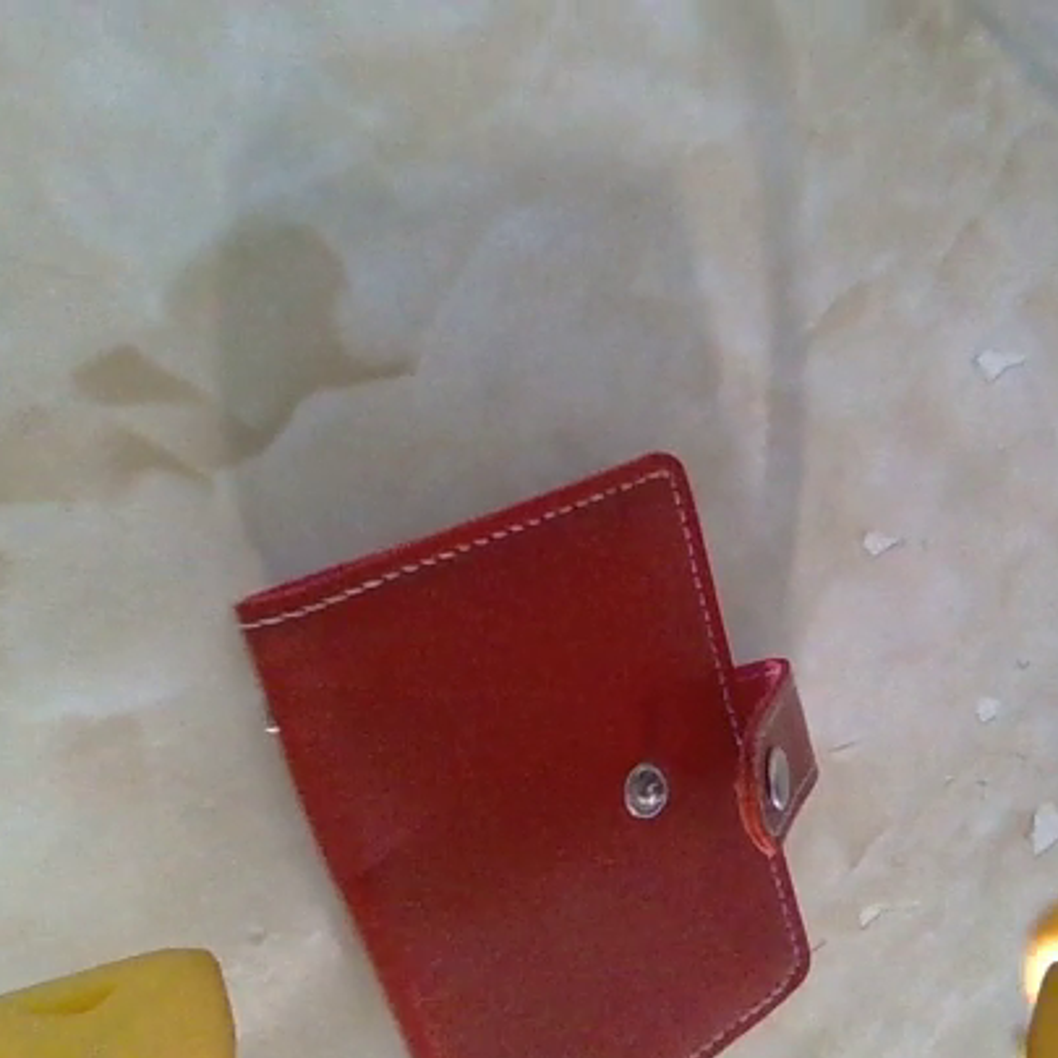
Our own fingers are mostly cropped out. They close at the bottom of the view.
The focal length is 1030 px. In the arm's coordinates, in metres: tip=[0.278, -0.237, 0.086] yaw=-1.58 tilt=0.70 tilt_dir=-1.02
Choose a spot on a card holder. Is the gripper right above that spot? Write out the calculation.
Card holder: pixel (523, 824)
Spot straight below the gripper: (373, 838)
Offset right in the picture ≈ 0.023 m
Offset up in the picture ≈ -0.002 m
Picture right, in the arm's axes = (cos(yaw), sin(yaw)) = (cos(-1.58), sin(-1.58)) = (-0.009, -1.000)
Picture up, in the arm's axes = (-sin(yaw), cos(yaw)) = (1.000, -0.009)
Move = offset right · picture right + offset up · picture up = 0.023 · (-0.009, -1.000) + (-0.002) · (1.000, -0.009) = (-0.002, -0.023) m
Goal = tip + move = (0.278, -0.237) + (-0.002, -0.023) = (0.276, -0.260) m
Length of the move = √((-0.002)² + (-0.023)²) = 0.023 m
Lined up (within 0.02 m)? 0.023 ≥ 0.02, so no
